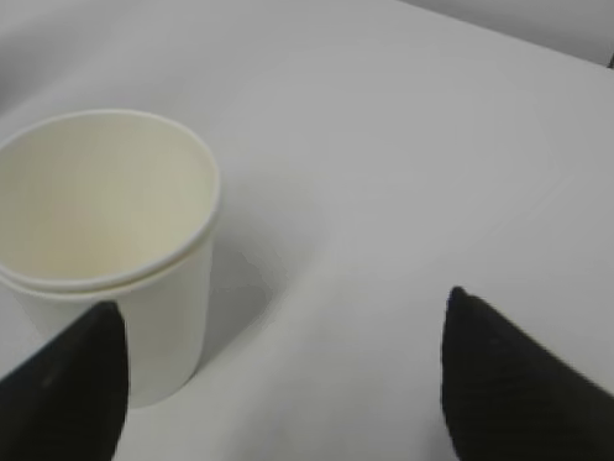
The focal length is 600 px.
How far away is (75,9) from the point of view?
42.4 cm

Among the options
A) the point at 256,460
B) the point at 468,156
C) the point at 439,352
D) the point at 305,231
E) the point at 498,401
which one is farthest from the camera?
the point at 468,156

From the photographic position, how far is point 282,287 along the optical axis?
0.269 meters

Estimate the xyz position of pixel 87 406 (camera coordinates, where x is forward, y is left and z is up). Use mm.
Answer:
(97, 35, -28)

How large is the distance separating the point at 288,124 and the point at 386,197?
0.254 feet

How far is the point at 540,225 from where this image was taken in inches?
12.06

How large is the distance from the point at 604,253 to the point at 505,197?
53 mm

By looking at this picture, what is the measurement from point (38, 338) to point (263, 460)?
0.102 m

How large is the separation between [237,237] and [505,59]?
243 millimetres

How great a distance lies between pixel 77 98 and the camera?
35.4 cm

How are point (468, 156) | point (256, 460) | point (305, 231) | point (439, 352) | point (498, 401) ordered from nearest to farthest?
point (498, 401), point (256, 460), point (439, 352), point (305, 231), point (468, 156)

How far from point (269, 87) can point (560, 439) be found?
32.3cm

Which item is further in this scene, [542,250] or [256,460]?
[542,250]

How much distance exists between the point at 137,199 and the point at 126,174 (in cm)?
1.0

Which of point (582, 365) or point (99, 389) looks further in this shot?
point (582, 365)

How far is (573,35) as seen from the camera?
17.02 inches

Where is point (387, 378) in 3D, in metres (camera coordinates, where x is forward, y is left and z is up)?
(0.241, -0.031, -0.058)

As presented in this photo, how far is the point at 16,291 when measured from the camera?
159 millimetres

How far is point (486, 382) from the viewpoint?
10.1cm

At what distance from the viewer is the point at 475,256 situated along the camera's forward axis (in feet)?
0.948

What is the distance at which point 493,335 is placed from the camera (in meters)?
0.102

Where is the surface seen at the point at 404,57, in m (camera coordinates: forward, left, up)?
(0.409, -0.066, 0.117)

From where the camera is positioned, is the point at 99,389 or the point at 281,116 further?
the point at 281,116
